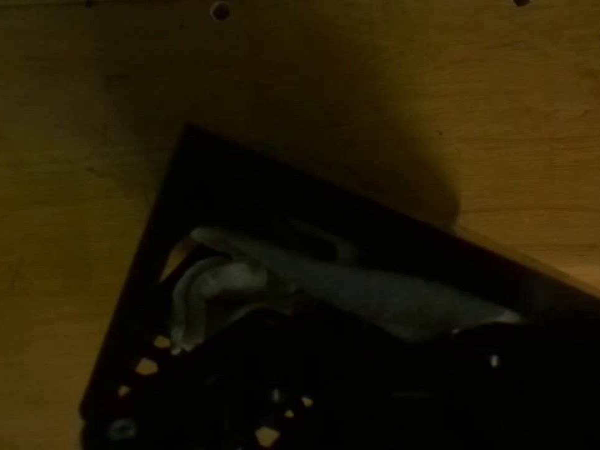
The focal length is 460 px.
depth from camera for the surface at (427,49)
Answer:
That's 25.0 centimeters.
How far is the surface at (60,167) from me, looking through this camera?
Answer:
23.4 centimeters or so.
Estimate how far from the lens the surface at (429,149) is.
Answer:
Maybe 25.0 centimeters.
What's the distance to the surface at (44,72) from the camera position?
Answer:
The depth is 23.4 centimeters.
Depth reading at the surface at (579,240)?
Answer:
The surface at (579,240) sits about 25.6 centimeters away.
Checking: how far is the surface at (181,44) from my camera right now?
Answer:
Roughly 24.0 centimeters from the viewpoint.
